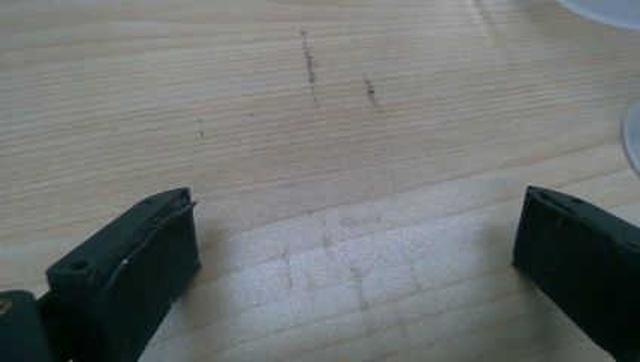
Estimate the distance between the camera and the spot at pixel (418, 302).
roughly 3.6 in

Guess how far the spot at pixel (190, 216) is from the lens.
roughly 3.2 in

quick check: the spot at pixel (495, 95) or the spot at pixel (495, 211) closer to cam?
the spot at pixel (495, 211)

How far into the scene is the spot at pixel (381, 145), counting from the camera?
roughly 4.5 in

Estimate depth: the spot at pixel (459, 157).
roughly 4.4 in

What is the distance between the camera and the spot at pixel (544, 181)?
roughly 4.3 in

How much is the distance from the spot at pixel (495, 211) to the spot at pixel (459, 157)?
roughly 0.8 in

